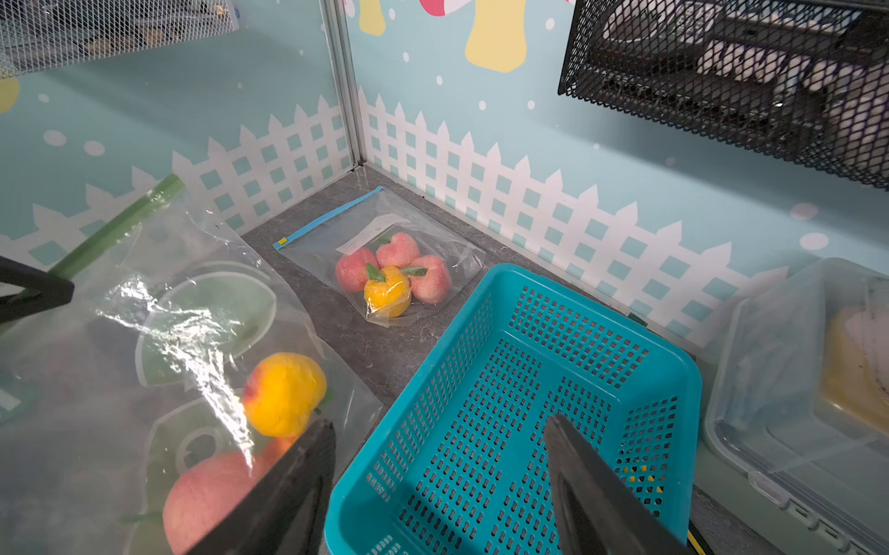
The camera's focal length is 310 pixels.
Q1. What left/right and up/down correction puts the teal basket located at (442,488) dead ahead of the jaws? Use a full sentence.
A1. In the wrist camera view, aligning the jaws with the teal basket located at (442,488) takes a move of 4 mm right and 288 mm down.

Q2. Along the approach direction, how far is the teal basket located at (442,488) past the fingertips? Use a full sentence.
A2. The axial distance from the jaws to the teal basket located at (442,488) is 155 mm.

